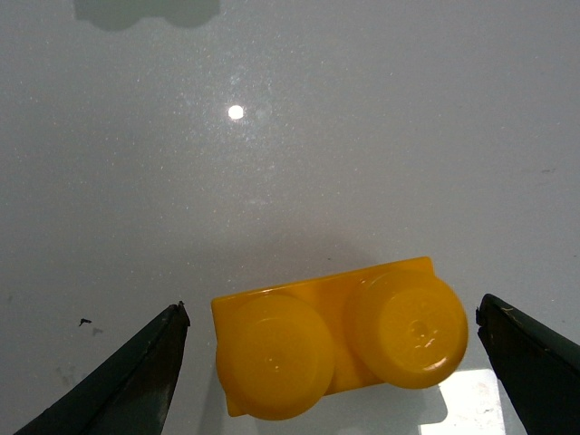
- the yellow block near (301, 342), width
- 3 centimetres
